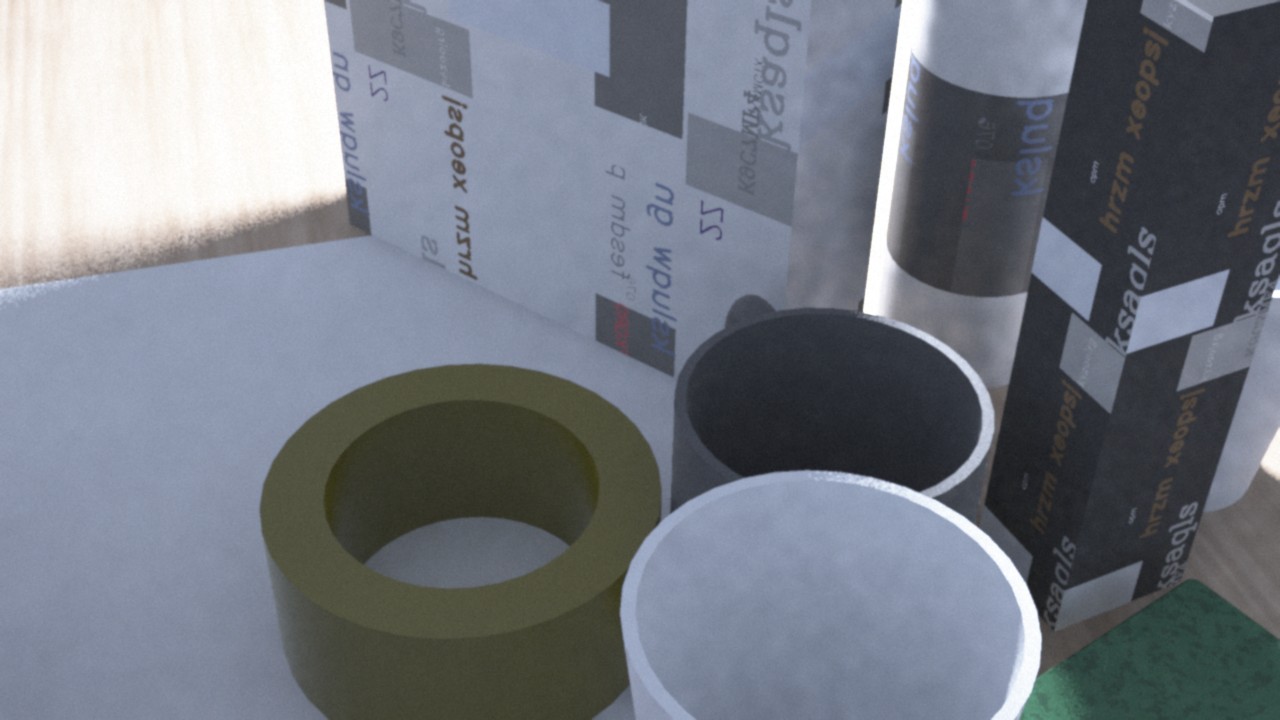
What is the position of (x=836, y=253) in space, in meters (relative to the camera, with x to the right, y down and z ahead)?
(0.065, -0.035, 0.522)

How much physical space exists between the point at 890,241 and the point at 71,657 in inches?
11.52

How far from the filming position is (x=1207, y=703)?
0.413 m

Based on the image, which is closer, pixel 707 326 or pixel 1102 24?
pixel 1102 24

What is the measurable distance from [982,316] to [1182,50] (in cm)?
18.7

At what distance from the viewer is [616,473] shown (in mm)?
445

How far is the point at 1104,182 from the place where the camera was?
39.1 centimetres

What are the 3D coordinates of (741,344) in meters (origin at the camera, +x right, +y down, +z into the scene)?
(0.029, -0.004, 0.455)

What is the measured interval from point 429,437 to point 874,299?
0.198 m

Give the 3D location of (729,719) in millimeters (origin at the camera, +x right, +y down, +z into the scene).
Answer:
(21, 86, 380)

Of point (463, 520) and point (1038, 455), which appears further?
point (463, 520)

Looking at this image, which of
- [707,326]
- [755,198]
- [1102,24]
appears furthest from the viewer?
[707,326]

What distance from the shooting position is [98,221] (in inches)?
24.75

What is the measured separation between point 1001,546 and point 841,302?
106 mm

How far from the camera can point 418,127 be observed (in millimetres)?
571

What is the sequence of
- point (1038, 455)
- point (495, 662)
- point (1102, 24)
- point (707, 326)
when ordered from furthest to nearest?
point (707, 326) → point (1038, 455) → point (495, 662) → point (1102, 24)

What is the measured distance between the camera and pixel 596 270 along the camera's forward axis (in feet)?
1.806

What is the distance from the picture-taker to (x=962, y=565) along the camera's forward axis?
339 millimetres

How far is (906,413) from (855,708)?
11.4 cm

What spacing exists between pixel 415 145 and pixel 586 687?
0.765ft

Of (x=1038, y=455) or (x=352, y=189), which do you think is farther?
(x=352, y=189)

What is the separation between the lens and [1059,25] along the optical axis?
1.537ft

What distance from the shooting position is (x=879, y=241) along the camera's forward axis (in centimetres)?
62.5
